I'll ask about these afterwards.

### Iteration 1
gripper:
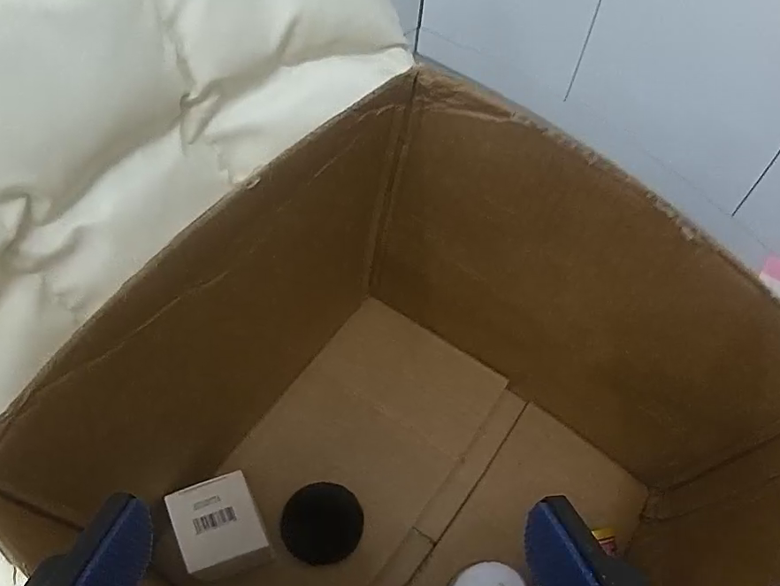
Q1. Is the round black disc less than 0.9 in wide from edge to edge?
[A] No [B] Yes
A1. A

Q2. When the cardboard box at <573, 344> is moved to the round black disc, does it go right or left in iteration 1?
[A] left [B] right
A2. A

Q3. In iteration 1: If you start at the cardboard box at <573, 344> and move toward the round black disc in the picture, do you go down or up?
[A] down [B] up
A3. A


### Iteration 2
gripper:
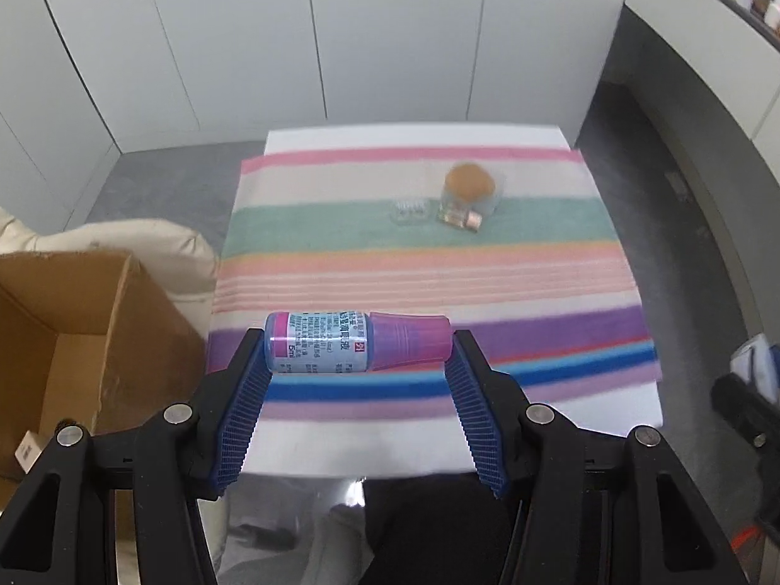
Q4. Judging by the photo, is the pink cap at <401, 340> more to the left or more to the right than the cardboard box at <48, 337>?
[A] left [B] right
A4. B

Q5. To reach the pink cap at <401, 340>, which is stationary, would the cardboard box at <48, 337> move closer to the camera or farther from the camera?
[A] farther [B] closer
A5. B

